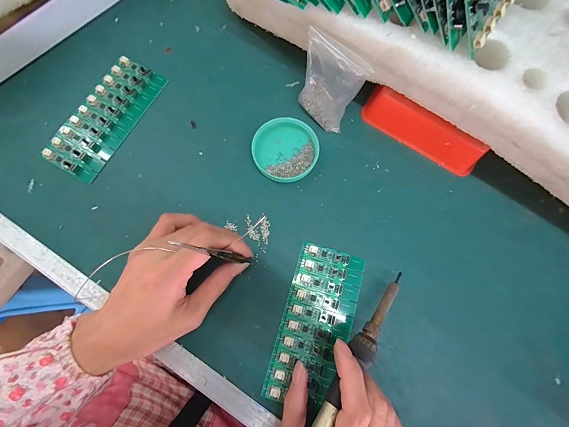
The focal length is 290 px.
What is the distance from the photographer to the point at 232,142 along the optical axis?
30.5 centimetres

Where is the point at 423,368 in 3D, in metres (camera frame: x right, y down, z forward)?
(0.125, 0.140, 0.262)

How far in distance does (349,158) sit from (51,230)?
0.303 m

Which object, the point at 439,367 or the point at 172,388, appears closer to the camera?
the point at 439,367

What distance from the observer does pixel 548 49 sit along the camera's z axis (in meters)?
0.215

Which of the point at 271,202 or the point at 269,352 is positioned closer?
the point at 269,352

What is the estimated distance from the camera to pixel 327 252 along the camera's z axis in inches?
11.08

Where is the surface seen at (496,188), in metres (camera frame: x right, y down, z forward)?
(0.221, -0.026, 0.304)

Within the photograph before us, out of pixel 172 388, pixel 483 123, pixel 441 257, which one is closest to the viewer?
pixel 483 123

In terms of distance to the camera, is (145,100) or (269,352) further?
(145,100)

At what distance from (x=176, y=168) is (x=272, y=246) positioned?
128 mm

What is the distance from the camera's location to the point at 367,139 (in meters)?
0.313

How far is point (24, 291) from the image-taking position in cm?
55.7

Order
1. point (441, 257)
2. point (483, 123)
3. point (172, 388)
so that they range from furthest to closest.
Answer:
point (172, 388)
point (441, 257)
point (483, 123)

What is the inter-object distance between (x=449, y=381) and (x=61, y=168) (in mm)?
421

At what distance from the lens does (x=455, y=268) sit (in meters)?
0.288

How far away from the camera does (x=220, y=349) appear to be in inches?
10.19

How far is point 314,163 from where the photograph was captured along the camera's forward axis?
29.5 cm

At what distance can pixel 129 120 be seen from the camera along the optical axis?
30.9 centimetres

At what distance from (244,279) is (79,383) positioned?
0.464ft

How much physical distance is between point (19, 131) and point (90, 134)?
2.85 inches

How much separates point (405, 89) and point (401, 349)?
0.786 feet

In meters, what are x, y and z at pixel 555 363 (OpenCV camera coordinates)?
(0.249, 0.137, 0.267)
